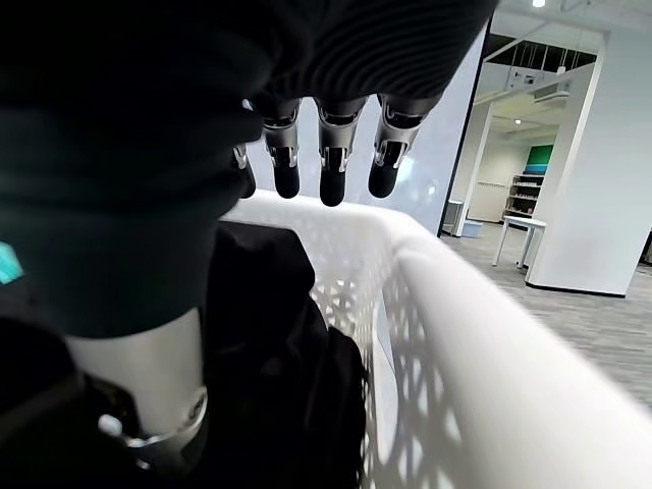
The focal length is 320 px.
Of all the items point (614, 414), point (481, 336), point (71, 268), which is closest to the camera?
point (71, 268)

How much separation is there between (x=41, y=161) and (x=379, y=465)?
0.144 m

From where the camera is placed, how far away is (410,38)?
0.247 feet

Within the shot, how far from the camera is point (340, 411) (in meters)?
0.151

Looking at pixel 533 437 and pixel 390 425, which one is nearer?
pixel 533 437

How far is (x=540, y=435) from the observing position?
0.077 m

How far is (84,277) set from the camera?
0.174ft

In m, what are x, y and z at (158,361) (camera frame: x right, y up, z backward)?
(-0.031, -0.021, -0.065)

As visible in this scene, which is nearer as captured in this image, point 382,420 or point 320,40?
point 320,40

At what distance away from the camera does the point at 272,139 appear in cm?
15.4

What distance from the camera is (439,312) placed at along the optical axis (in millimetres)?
128

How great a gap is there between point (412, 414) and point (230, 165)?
0.107 meters

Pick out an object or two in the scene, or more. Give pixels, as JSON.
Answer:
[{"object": "black laundry", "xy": [275, 346]}]

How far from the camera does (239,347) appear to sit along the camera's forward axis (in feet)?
0.467

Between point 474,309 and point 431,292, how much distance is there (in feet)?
0.072

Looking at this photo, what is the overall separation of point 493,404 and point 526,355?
0.018 m

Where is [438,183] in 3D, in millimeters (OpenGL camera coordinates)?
(214, 126, -534)

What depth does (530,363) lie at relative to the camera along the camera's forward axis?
93 mm
